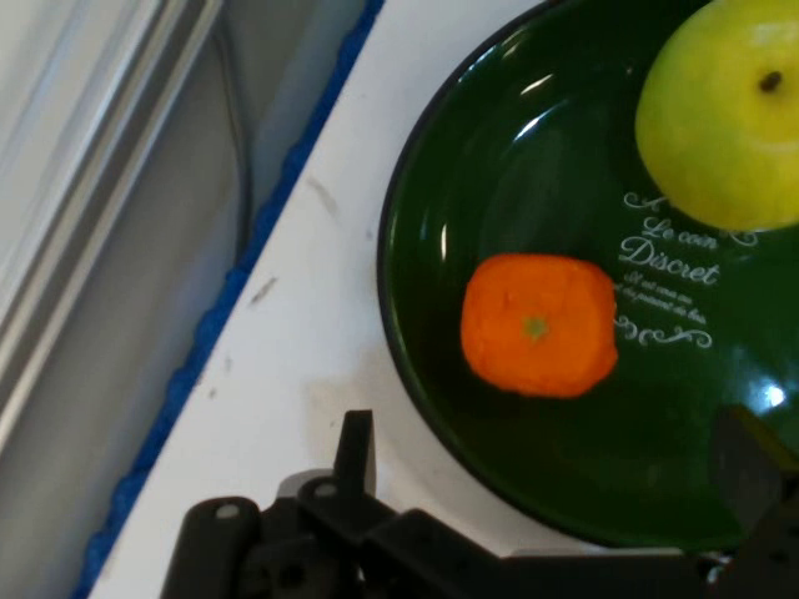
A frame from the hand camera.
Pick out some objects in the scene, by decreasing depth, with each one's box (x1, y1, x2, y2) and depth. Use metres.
- dark green plate: [378, 0, 799, 550]; 0.332 m
- orange toy fruit: [461, 255, 618, 398]; 0.280 m
- green apple: [635, 0, 799, 231]; 0.250 m

